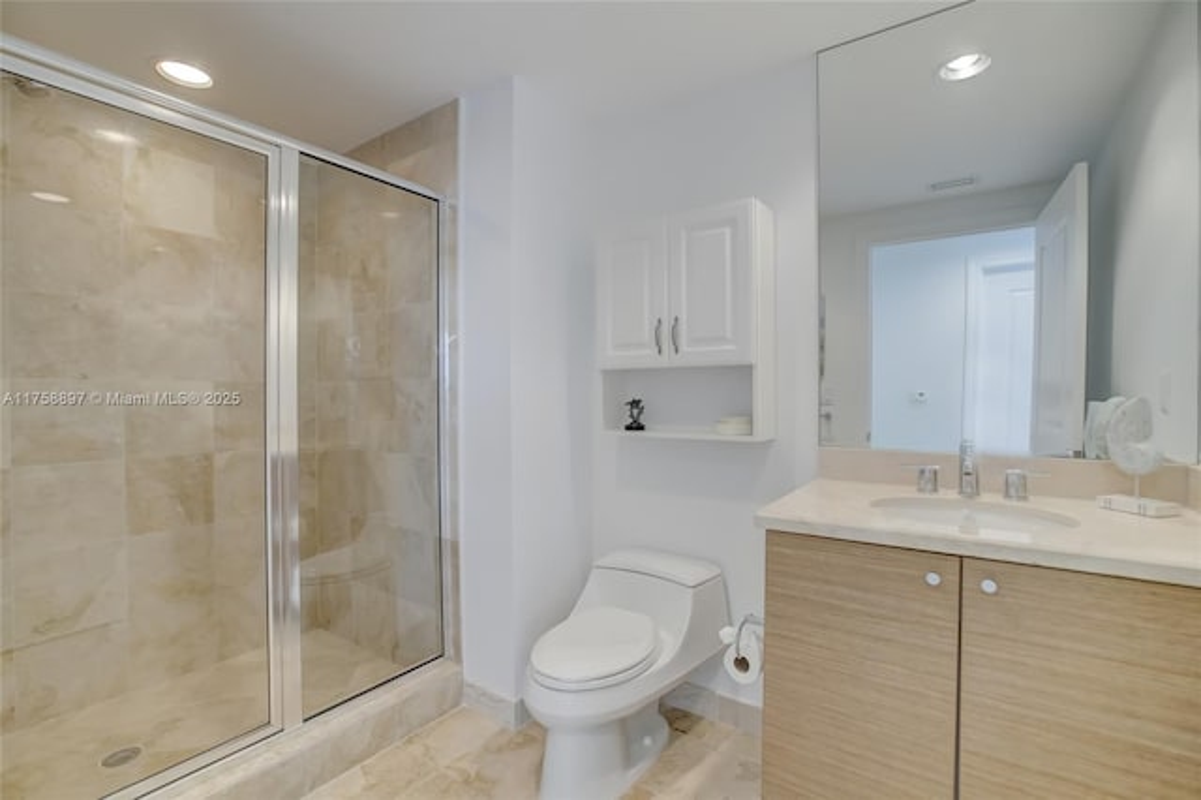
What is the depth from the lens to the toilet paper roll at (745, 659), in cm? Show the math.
Edge pixels: (747, 626), (747, 685)
True size parallel to the image plane ~ 18.2 cm
Size in pixels = 685 - 626 = 59 px
Focal length ~ 570 px
Depth = focal length * true size / size in pixels = 570 * 18.2 / 59 = 175.8 cm
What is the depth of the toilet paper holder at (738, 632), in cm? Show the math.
Edge pixels: (727, 645), (762, 617)
True size parallel to the image plane ~ 13.8 cm
Size in pixels = sqrt((762 - 727)**2 + (645 - 617)**2) = 45 px
Depth = focal length * true size / size in pixels = 570 * 13.8 / 45 = 174.8 cm
